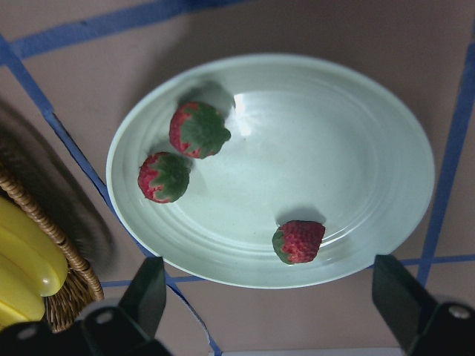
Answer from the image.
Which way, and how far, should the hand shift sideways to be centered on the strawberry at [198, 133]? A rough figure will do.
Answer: left by 3 centimetres
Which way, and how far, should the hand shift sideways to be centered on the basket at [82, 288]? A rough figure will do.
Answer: left by 16 centimetres
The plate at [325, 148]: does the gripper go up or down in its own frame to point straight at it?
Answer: up
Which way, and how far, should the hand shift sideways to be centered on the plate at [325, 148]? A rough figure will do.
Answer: right by 4 centimetres
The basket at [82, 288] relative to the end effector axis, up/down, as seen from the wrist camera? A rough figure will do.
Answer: down by 9 centimetres
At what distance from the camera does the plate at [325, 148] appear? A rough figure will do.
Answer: ~21 centimetres
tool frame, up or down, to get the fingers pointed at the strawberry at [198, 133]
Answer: up
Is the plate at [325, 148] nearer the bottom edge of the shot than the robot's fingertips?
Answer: no
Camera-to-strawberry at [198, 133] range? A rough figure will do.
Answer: ~18 centimetres
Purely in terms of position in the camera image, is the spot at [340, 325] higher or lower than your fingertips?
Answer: lower
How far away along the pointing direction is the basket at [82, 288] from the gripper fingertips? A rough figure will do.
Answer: ~14 centimetres
